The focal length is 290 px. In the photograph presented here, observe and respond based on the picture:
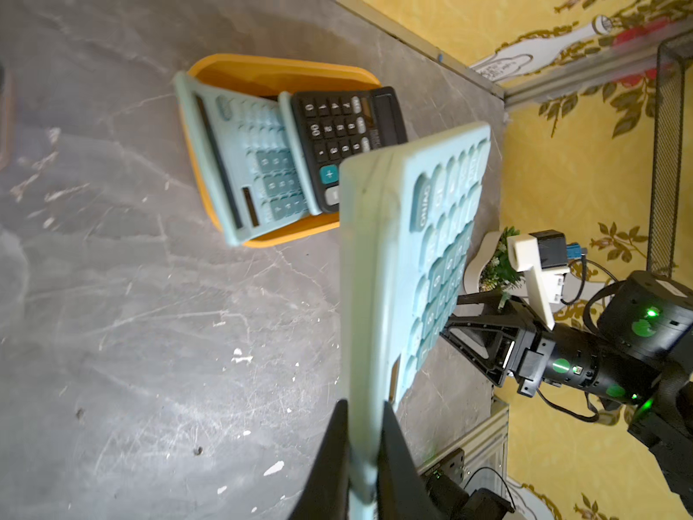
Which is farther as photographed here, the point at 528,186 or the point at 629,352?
the point at 528,186

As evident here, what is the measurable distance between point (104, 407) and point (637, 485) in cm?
89.3

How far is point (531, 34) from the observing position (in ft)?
1.61

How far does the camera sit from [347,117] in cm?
32.3

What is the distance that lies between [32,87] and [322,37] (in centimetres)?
29.9

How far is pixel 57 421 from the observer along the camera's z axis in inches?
10.36

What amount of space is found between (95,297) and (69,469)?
143 millimetres

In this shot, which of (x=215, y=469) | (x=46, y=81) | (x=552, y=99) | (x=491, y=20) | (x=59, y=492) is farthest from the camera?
(x=552, y=99)

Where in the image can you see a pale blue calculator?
(413,251)

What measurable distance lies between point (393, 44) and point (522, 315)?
41.7cm

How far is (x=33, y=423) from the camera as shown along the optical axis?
10.02 inches

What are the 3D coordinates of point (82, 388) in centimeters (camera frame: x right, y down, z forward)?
(-23.4, 10.7, 27.0)

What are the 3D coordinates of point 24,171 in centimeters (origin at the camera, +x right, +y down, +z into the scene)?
(-25.4, -6.6, 23.8)

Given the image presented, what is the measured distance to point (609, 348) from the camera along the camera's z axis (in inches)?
10.97

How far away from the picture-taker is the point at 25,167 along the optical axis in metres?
0.24

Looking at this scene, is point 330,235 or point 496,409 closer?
point 330,235

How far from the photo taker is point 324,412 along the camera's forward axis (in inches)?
16.69

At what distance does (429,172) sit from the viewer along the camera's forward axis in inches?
3.21
